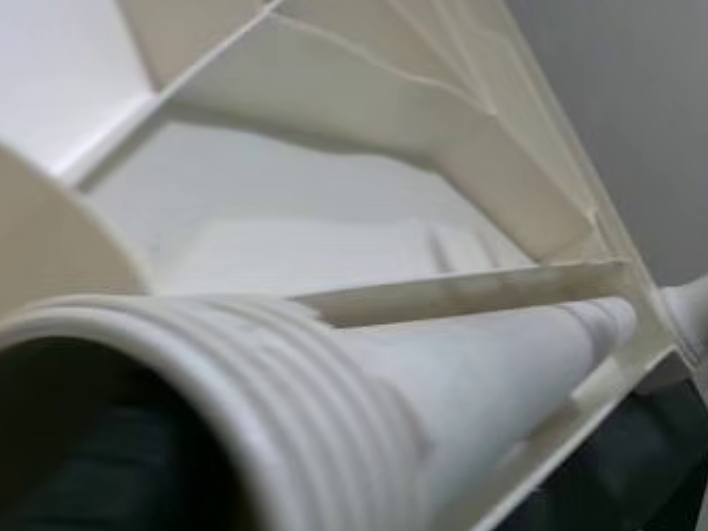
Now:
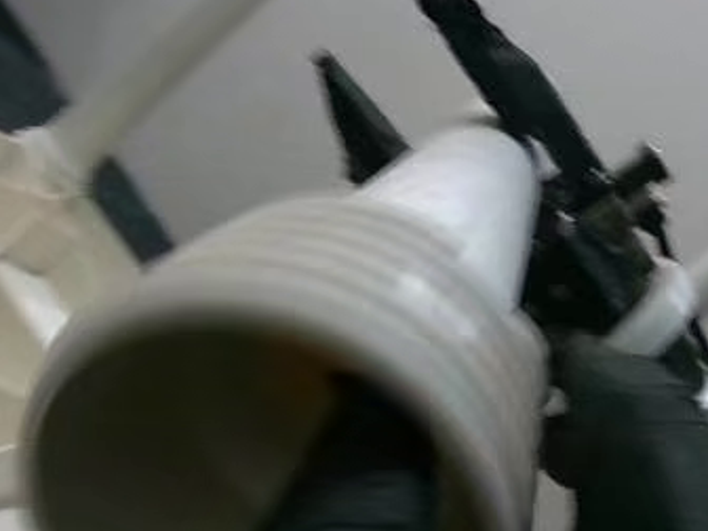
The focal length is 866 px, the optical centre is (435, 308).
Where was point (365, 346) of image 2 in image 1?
moved
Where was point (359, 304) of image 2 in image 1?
moved
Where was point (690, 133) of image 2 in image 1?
out of view
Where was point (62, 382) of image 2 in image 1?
on the gripper
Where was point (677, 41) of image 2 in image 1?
out of view
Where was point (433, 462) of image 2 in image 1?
on the gripper
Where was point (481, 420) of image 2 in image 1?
moved
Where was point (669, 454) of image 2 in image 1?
on the gripper
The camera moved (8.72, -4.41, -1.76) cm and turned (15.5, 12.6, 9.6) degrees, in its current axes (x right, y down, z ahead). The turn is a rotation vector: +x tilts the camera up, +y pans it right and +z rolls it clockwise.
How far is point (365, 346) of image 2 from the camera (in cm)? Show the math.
Same point in image 1: it moved, so can't triangulate
Depth by eye: about 7.4 cm
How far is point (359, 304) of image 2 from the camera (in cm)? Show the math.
Same point in image 1: it moved, so can't triangulate
Depth by eye: about 7.5 cm
